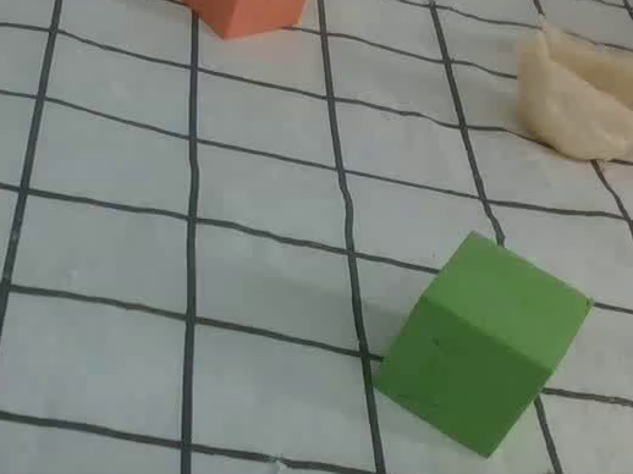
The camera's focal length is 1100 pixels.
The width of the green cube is 3.5 cm.
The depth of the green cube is 26.3 cm.
